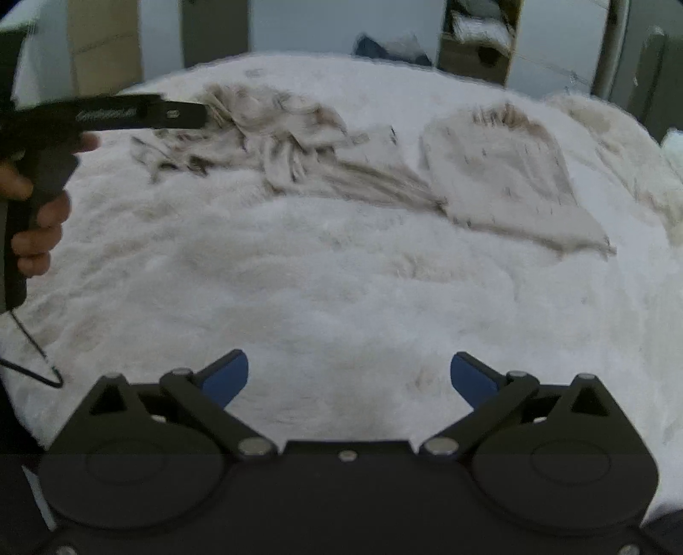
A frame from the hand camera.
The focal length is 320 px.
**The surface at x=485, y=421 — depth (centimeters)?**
Looks like 6.4 centimeters.

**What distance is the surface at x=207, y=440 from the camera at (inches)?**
Roughly 2.2 inches.

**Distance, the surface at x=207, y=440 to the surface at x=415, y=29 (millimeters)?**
Looks like 2162 millimeters.

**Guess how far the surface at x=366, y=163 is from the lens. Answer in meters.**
I'd estimate 0.366 meters.

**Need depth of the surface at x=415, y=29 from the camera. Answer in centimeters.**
Somewhere near 144.4 centimeters.

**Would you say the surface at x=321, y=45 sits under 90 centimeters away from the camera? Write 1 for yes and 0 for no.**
0

